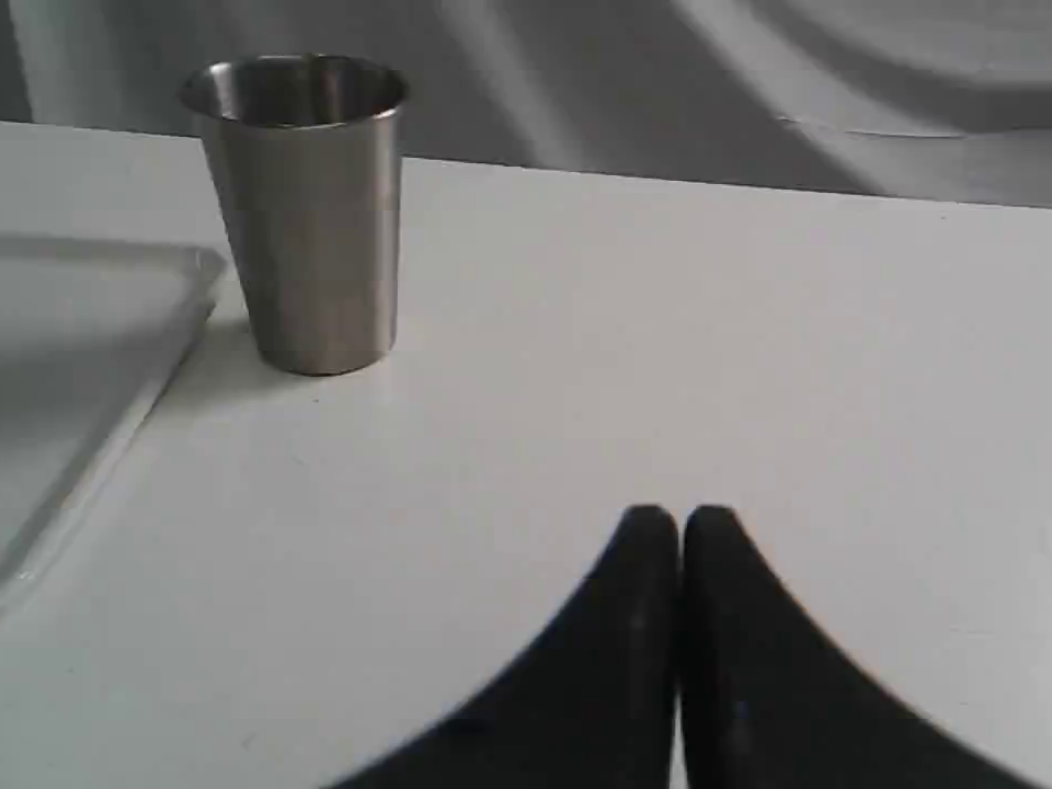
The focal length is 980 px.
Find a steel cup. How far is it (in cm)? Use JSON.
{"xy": [301, 213], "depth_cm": 39.4}
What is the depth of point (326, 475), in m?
0.386
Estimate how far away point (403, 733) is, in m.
0.294
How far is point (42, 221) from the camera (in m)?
0.520
